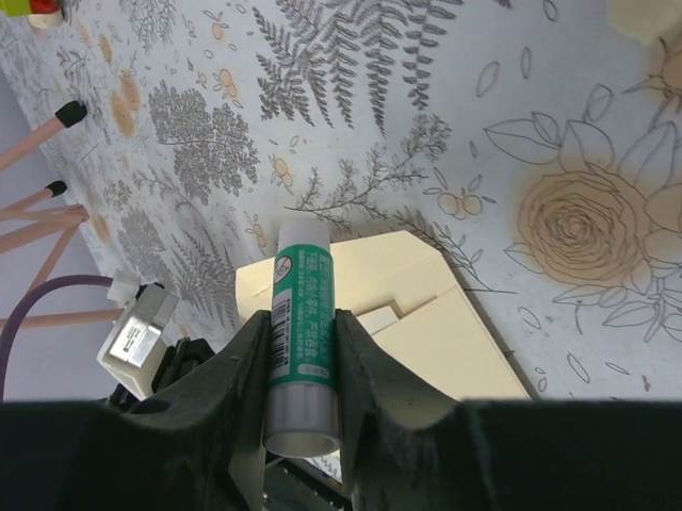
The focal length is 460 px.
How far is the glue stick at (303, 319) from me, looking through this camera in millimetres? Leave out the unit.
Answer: 126
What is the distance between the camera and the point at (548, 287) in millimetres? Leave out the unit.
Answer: 173
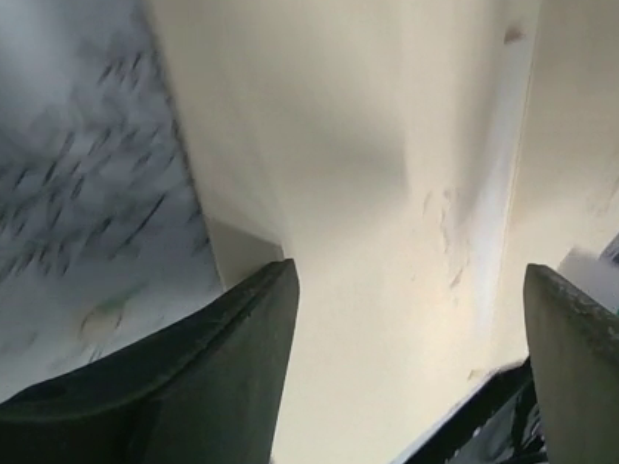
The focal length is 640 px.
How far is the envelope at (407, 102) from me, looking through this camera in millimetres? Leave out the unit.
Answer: 154
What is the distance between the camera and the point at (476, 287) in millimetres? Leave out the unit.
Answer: 236
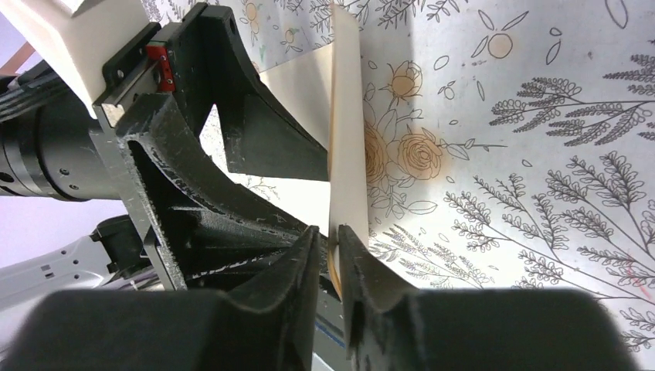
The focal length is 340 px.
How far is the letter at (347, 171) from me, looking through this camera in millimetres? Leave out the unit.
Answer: 171
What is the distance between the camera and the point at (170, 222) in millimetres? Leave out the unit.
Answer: 124
